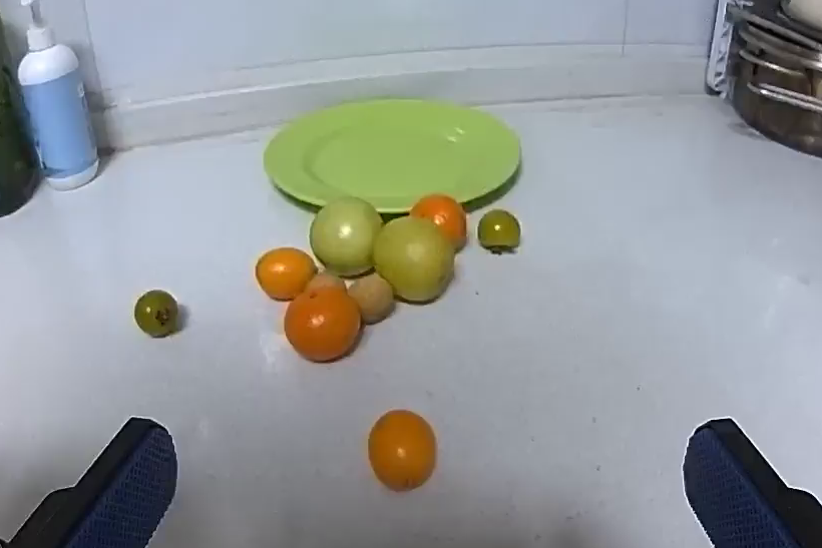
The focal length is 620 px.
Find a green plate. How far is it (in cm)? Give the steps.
Position in the image: (391, 152)
Endpoints: (265, 156), (519, 156)
Apparent size = 519 − 265 = 254 px
Physical size ≈ 22.1 cm
Distance from the camera = focal length × physical size ÷ apparent size = 620 × 22.1 ÷ 254 = 53.9 cm
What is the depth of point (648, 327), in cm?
36.8
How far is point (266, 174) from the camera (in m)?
0.495
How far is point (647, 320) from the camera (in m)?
0.374
